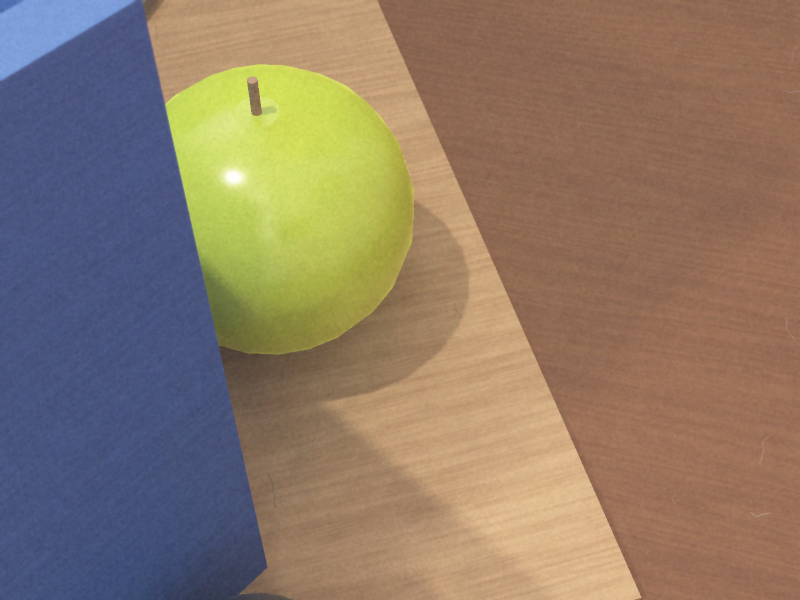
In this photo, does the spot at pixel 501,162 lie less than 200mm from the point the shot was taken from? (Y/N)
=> N
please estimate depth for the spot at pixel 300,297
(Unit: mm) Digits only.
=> 270
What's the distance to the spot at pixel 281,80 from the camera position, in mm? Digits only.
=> 280
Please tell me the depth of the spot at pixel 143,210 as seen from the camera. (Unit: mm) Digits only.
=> 163
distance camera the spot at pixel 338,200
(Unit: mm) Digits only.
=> 267
